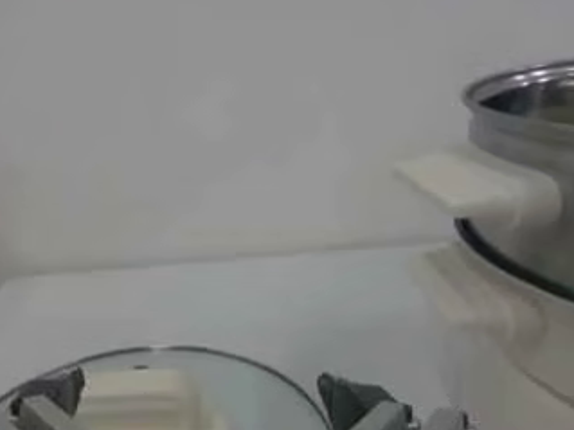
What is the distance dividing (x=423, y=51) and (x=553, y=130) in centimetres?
39.1

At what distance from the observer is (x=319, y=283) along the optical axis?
615 mm

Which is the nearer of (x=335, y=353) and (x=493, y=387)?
(x=493, y=387)

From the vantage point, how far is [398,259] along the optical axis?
65.3cm

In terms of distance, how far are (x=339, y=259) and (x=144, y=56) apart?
0.301m

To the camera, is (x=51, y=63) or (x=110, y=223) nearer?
(x=51, y=63)

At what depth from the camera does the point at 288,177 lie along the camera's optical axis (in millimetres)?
666

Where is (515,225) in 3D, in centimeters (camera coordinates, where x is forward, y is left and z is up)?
(27.7, -9.7, -0.5)

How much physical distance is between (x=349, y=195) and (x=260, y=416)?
12.33 inches

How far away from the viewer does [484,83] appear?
39.0 centimetres

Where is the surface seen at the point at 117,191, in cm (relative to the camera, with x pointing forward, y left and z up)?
(65.9, 19.4, 2.7)

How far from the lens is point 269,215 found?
679 mm

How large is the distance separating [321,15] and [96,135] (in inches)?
10.56

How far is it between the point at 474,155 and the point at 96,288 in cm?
45.9

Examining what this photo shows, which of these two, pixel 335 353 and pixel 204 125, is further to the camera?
pixel 204 125

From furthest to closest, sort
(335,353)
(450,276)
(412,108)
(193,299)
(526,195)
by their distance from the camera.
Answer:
(412,108)
(193,299)
(335,353)
(450,276)
(526,195)

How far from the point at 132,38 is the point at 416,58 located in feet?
0.956

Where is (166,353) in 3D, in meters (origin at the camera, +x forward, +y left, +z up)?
(0.508, 0.107, -0.122)

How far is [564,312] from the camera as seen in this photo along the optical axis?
0.922ft

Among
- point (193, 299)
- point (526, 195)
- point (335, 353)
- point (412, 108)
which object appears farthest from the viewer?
point (412, 108)

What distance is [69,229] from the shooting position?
0.671 m

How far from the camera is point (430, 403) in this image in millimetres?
439

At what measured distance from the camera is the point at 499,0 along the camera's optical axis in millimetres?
623
